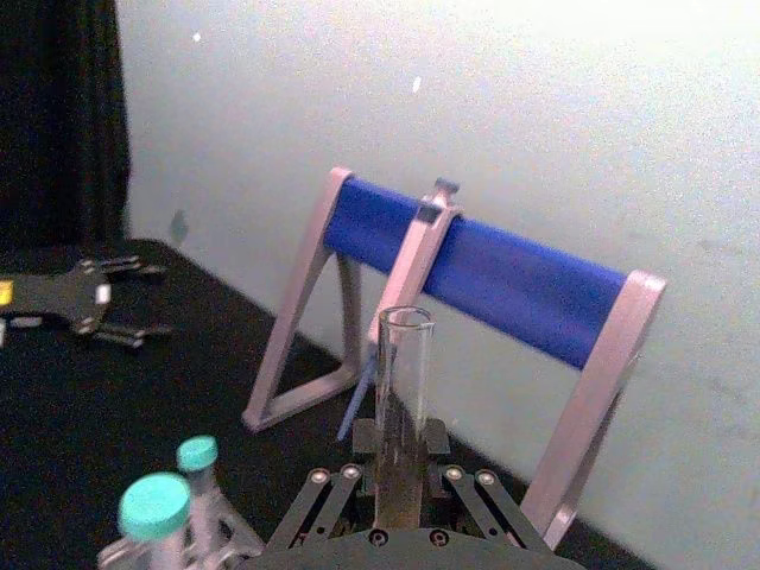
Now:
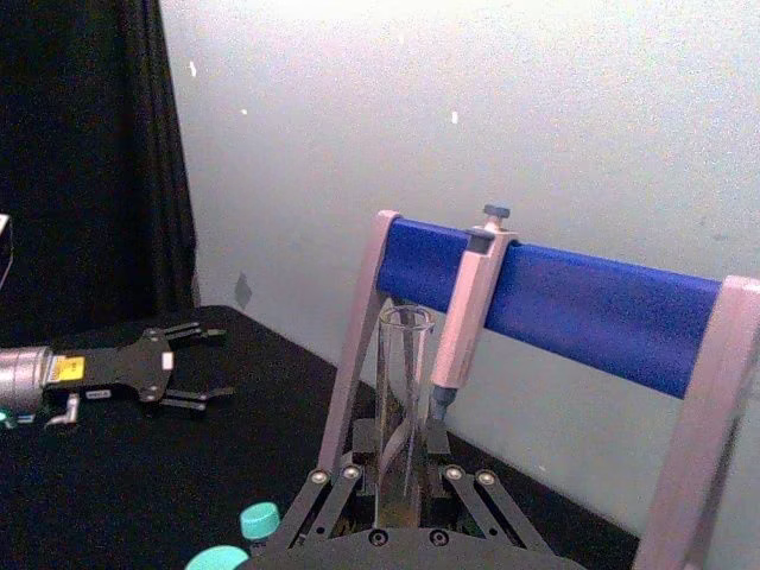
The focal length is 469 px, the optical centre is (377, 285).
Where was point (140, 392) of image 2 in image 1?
[74, 323]
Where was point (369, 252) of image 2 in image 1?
[320, 208]
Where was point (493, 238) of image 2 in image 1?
[440, 211]
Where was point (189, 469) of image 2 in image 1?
[122, 403]
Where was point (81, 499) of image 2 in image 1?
[6, 427]
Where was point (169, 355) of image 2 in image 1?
[105, 288]
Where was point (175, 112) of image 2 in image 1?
[113, 23]
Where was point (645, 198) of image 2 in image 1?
[576, 189]
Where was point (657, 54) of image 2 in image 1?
[604, 58]
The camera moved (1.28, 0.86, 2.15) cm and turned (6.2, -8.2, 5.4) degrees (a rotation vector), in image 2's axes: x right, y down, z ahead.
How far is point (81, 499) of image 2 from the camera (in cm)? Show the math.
Match in image 1: (6, 427)
Lens distortion: small
With the camera's turn undone = (6, 427) rotated by (-6.2, 8.2, -5.4) degrees = (108, 498)
Disparity in x = 108 - 81 = 27 px
Pixels from centre = 108 - 377 = -269 px
Depth = (focal length × move right - pixels from centre × move ahead) / disparity = (469 × 1.28 - (-269) × 2.15) / 27 = (600.32 - (-578.35)) / 27 = 1178.67 / 27 = 43.7 cm
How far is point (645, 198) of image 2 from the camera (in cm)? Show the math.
Match in image 1: (576, 189)
Lens distortion: small
With the camera's turn undone = (576, 189) rotated by (-6.2, 8.2, -5.4) degrees = (648, 213)
Disparity in y = 213 - 198 = 15 px
Pixels from centre = 213 - 285 = -72 px
Depth = (focal length × move down - pixels from centre × move ahead) / disparity = (469 × 0.86 - (-72) × 2.15) / 15 = (403.34 - (-154.8)) / 15 = 558.14 / 15 = 37.2 cm
